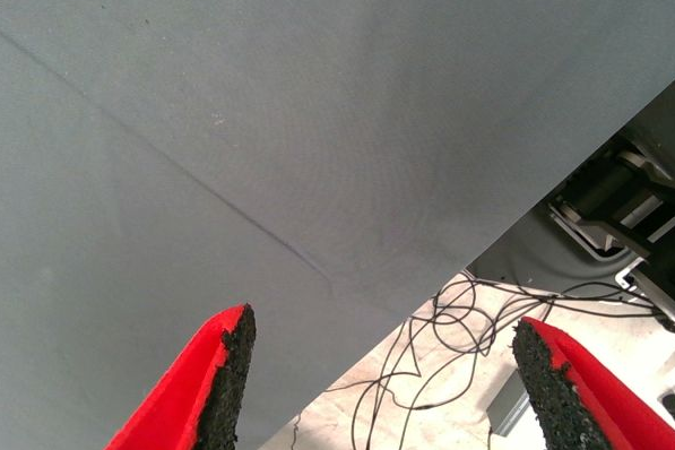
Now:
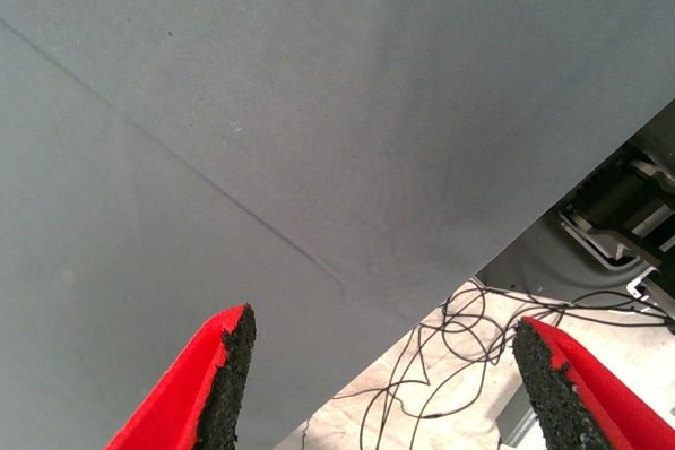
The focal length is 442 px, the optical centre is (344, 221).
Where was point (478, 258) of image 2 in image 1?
[468, 251]
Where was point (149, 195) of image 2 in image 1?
[129, 189]
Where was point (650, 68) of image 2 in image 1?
[641, 57]
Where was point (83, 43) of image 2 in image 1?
[55, 31]
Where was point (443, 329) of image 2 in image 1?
[434, 321]
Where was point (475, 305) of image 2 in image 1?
[465, 297]
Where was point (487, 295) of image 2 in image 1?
[478, 287]
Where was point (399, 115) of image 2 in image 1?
[386, 106]
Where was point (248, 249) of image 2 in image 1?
[232, 244]
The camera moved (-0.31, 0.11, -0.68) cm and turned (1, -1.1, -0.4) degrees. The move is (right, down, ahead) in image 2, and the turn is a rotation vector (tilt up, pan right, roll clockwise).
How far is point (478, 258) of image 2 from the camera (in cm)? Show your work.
Match in image 1: (468, 251)
Lens distortion: small
Without the rotation = (468, 251) rotated by (-1, 1.1, 0.4) degrees = (477, 260)
Disparity in y = 260 - 258 = 2 px, too small to triangulate
Depth by eye ~ 30.1 cm
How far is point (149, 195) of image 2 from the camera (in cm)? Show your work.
Match in image 1: (129, 189)
Lens distortion: small
Without the rotation = (129, 189) rotated by (-1, 1.1, 0.4) degrees = (140, 196)
Disparity in x = 140 - 149 = -9 px, too small to triangulate
Depth by eye ~ 29.5 cm
